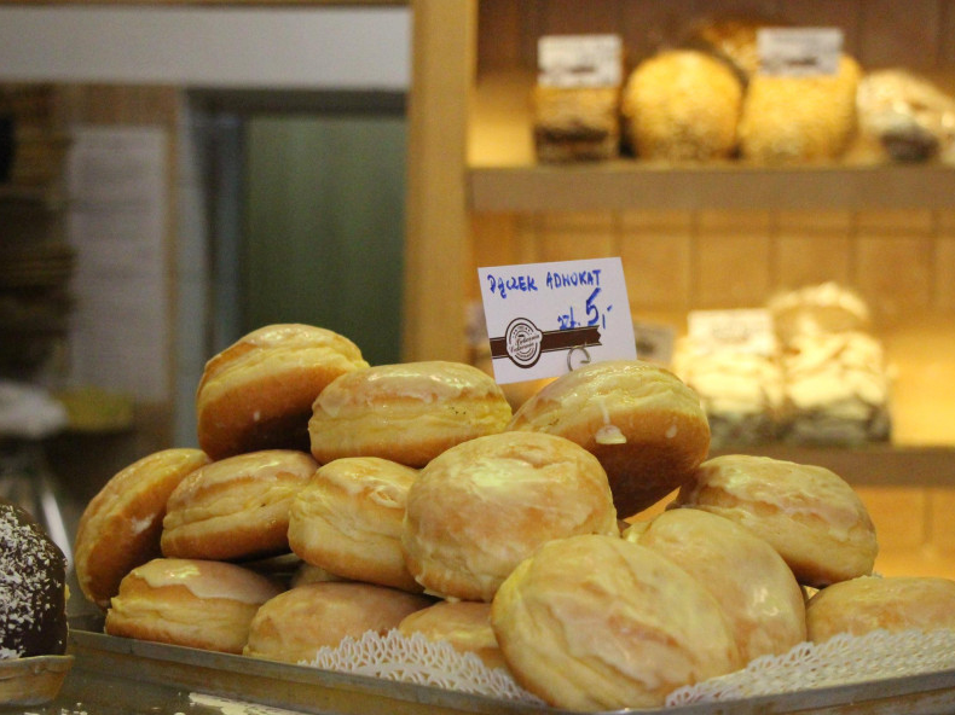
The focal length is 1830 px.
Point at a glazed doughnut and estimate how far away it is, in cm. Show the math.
Position in the image: (608, 625)
Edges: (492, 608), (734, 645)
Apparent size = sqrt((734 - 492)**2 + (645 - 608)**2) = 245 px
True size ~ 9.4 cm
Depth = focal length * true size / apparent size = 1830 * 9.4 / 245 = 70.2 cm
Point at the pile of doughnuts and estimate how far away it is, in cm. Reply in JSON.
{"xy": [484, 528], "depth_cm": 75.2}
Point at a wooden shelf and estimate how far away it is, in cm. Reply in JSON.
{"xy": [684, 184], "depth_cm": 157.7}
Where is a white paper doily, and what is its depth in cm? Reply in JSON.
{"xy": [736, 684], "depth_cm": 69.8}
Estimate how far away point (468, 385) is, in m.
0.867
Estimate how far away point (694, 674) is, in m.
0.694
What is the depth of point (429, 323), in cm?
160.4
